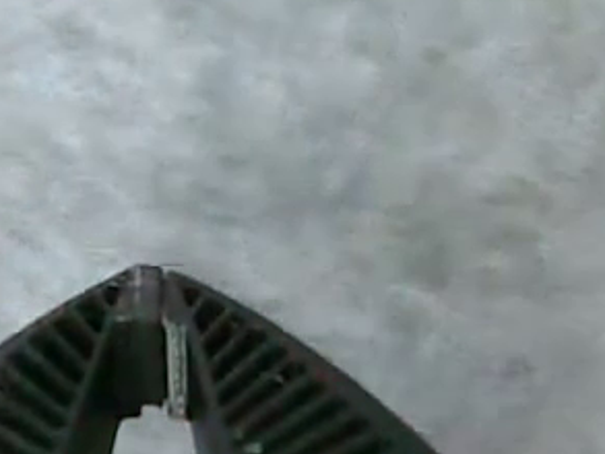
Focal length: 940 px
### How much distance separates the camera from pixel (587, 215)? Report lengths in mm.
141mm.

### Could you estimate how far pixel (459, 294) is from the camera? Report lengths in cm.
14.1cm.

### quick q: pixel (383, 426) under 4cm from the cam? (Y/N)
N.

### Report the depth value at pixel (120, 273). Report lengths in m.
0.125m.

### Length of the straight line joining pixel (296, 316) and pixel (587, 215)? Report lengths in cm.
4.4cm.

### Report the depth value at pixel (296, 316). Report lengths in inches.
5.5in.

